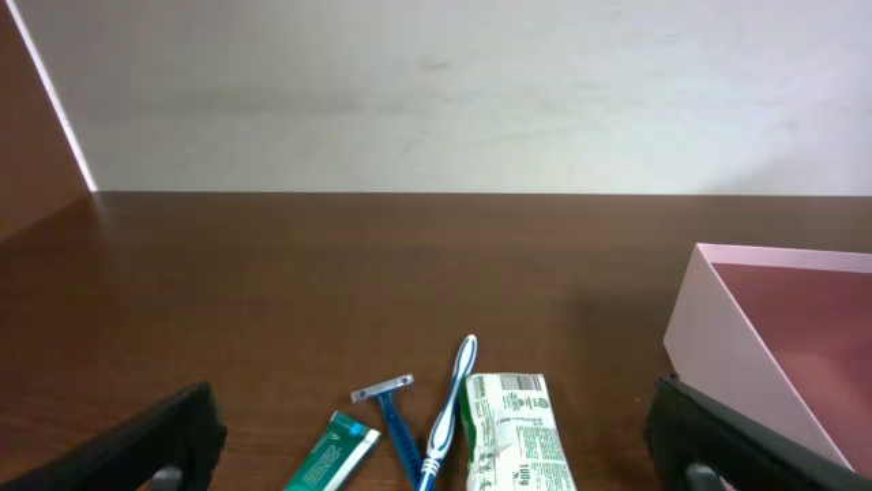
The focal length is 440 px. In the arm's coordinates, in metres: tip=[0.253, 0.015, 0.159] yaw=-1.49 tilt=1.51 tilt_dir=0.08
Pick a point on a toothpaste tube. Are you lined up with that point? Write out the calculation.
Toothpaste tube: at (331, 457)
Spot straight below the gripper: below the picture
Gap right in the picture ≈ -0.065 m
Gap up in the picture ≈ 0.100 m
Picture right, in the arm's axes = (cos(yaw), sin(yaw)) = (cos(-1.49), sin(-1.49)) = (0.081, -0.997)
Picture up, in the arm's axes = (-sin(yaw), cos(yaw)) = (0.997, 0.081)
Move = gap right * picture right + gap up * picture up = -0.065 * (0.081, -0.997) + 0.100 * (0.997, 0.081) = (0.094, 0.073) m
Goal = tip + move = (0.253, 0.015) + (0.094, 0.073) = (0.347, 0.088) m
Length of the move = sqrt(0.094^2 + 0.073^2) = 0.119 m
Lined up (within 0.02 m)? 0.119 >= 0.02, so no
